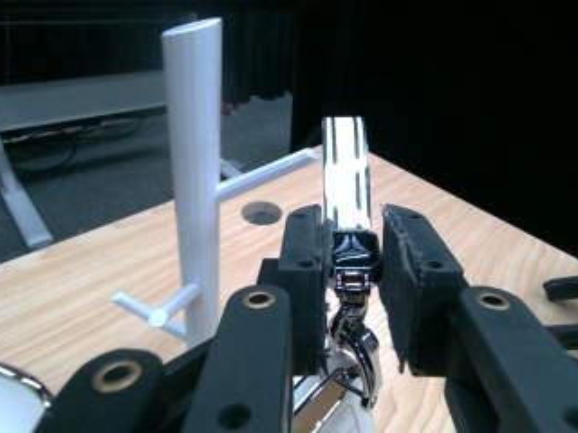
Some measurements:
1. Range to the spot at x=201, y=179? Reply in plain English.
From the viewpoint of this photo, the spot at x=201, y=179 is 16.6 centimeters away.
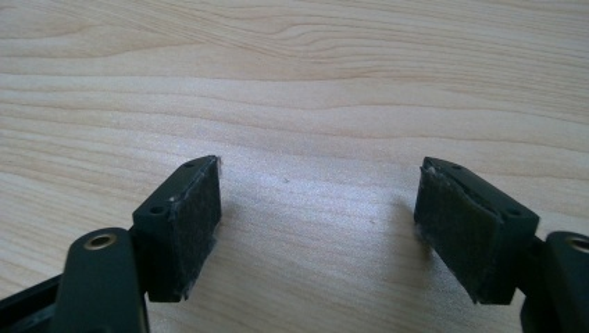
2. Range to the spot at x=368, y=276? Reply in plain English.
From the viewpoint of this photo, the spot at x=368, y=276 is 9.5 centimeters away.
